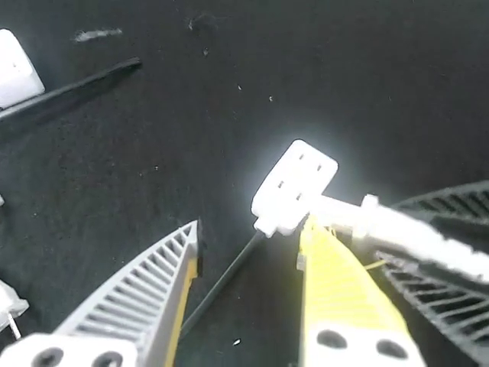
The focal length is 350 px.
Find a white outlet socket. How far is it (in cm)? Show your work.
Location: (296, 186)
Endpoints: (262, 231), (318, 149)
Size in pixels = sqrt((318 - 262)^2 + (231 - 149)^2) = 99 px
Actual size ≈ 5.8 cm
Distance = focal length * actual size / size in pixels = 350 * 5.8 / 99 = 20.5 cm
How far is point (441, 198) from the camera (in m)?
0.111
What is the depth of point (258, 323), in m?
0.178
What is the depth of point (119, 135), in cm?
22.6
